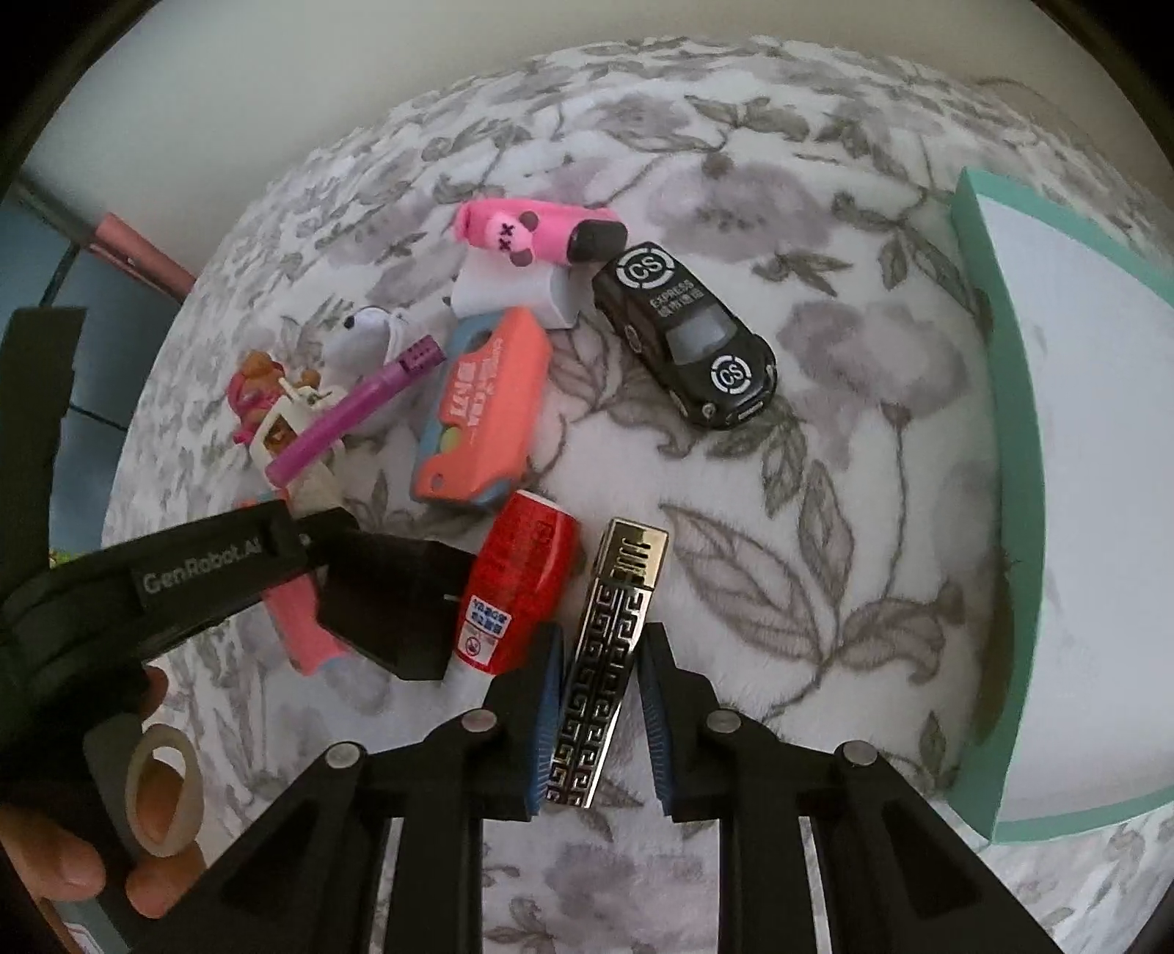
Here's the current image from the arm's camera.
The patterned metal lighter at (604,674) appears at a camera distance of eleven centimetres.
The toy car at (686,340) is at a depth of twelve centimetres.
